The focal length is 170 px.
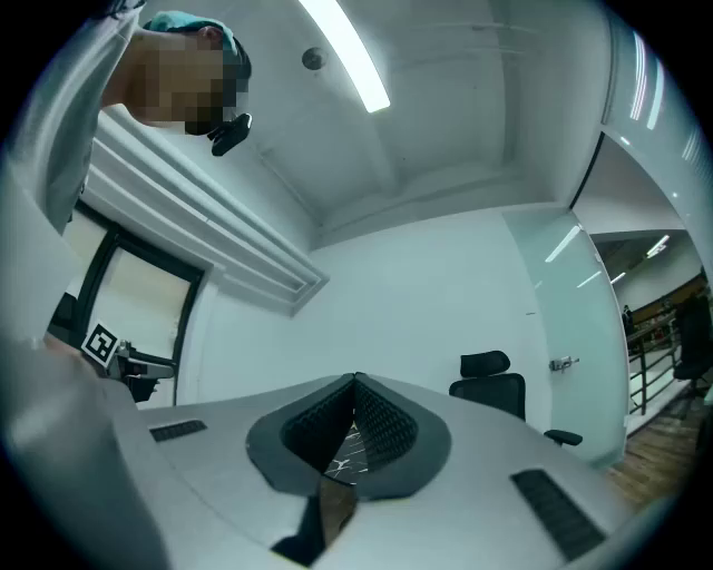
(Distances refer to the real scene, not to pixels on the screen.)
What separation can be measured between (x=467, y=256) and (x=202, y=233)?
2344 mm

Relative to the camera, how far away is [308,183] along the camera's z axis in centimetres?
210.3

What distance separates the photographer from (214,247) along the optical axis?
4.039 feet

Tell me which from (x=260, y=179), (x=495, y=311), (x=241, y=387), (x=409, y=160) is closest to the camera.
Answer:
(x=495, y=311)

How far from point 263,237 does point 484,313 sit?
6.353 ft

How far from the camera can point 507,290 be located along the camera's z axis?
108.3 centimetres

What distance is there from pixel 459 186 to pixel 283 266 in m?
2.38

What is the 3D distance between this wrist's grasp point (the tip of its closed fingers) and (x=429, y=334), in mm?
1326

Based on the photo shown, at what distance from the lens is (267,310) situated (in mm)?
1683

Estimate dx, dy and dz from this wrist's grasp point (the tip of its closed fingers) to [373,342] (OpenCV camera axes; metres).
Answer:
(0.169, 0.432, 1.308)

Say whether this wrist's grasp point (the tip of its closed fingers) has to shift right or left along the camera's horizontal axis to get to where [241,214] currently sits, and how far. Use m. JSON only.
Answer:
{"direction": "left", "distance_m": 0.796}

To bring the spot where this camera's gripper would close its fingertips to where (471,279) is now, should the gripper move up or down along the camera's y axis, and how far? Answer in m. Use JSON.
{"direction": "up", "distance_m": 0.109}

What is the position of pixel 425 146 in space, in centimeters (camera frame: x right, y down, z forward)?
(90.0, -180.9, 170.2)

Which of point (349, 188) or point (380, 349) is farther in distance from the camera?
point (349, 188)

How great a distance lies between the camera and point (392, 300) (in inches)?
58.80

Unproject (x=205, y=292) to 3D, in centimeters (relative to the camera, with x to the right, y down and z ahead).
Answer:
(-121.0, 4.5, 109.9)

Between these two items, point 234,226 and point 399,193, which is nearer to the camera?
point 234,226

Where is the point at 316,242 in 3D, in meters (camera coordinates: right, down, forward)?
(-0.582, -0.681, 2.490)

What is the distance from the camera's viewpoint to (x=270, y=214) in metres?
1.79

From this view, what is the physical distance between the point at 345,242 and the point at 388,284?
0.83 metres

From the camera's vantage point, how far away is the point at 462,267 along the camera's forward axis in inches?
52.07

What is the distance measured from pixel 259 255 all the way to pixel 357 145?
5.660 ft

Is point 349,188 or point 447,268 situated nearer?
point 447,268

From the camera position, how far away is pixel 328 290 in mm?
1866

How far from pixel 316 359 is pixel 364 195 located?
7.642 feet

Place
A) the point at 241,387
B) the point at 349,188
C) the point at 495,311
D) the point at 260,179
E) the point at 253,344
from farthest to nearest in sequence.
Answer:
the point at 349,188 > the point at 260,179 > the point at 253,344 > the point at 241,387 > the point at 495,311

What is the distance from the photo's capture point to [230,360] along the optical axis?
3.954 ft
